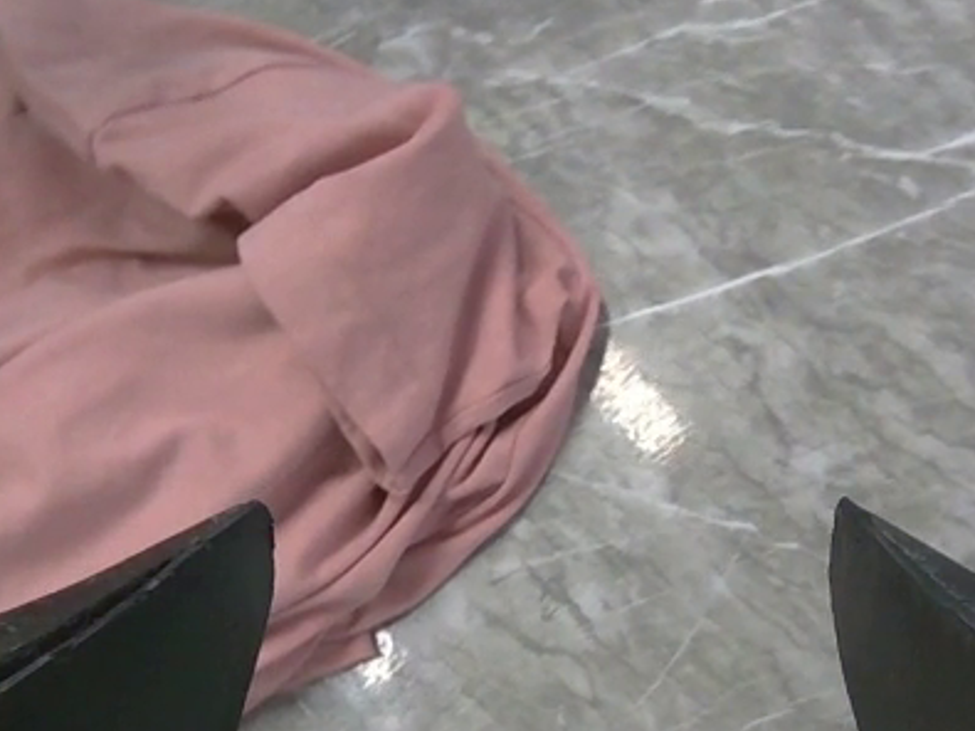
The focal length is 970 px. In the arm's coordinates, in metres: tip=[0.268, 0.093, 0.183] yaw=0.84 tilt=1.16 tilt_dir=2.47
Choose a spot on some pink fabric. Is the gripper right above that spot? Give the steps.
Pink fabric: at (196, 280)
Going straight down, the gripper lands at: (638, 617)
Offset right in the picture ~ -0.127 m
Offset up in the picture ~ 0.095 m
Picture right, in the arm's axes = (cos(yaw), sin(yaw)) = (cos(0.84), sin(0.84)) = (0.667, 0.745)
Picture up, in the arm's axes = (-sin(yaw), cos(yaw)) = (-0.745, 0.667)
Move = offset right * picture right + offset up * picture up = -0.127 * (0.667, 0.745) + 0.095 * (-0.745, 0.667) = (-0.155, -0.031) m
Goal = tip + move = (0.268, 0.093) + (-0.155, -0.031) = (0.113, 0.062) m
Distance to move = sqrt((-0.155)**2 + (-0.031)**2) = 0.158 m
Lined up (within 0.02 m)? 0.158 >= 0.02, so no
